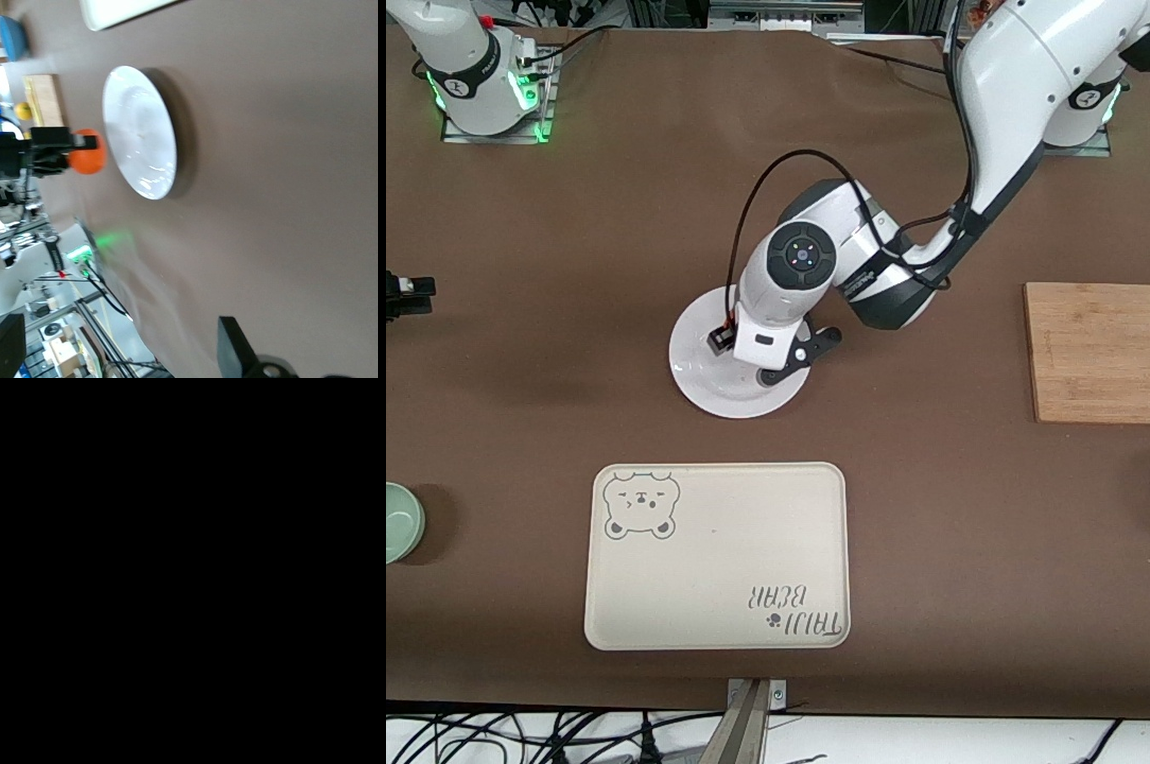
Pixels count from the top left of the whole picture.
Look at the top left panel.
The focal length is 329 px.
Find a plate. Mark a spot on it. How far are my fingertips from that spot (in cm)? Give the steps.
Where the fingertips would meet: at (124, 323), depth ≈ 16.4 cm
Plate: at (140, 132), depth ≈ 58.8 cm
Forward = object depth - fingertip depth = 58.8 - 16.4 = 42.4 cm
Right of the fingertips ≈ 0.2 cm
Down from the fingertips ≈ -18.9 cm
Total distance = √(forward² + right² + down²) = √(42.4² + 0.2² + (-18.9)²) = 46.4 cm
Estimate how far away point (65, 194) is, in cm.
125.8
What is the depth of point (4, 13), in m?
1.13
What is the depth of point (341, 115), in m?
0.28
